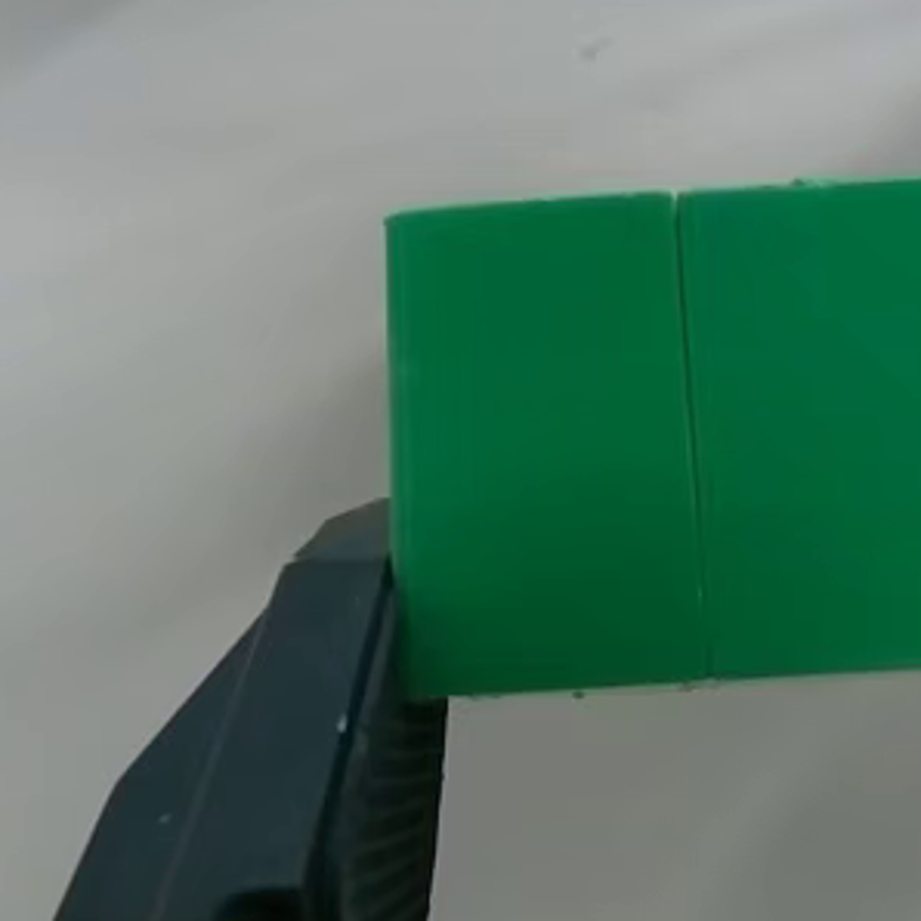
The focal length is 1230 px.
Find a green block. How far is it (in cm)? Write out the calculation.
Pixel: (548, 573)
Opposite edges: (522, 205), (556, 686)
Span in pixels = sqrt((556 - 522)^2 + (686 - 205)^2) = 482 px
Physical span ≈ 3.2 cm
Distance = focal length * physical span / span in pixels = 1230 * 3.2 / 482 = 8.2 cm
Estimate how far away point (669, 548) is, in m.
0.077
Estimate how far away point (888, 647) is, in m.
0.075
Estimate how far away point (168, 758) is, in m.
0.065
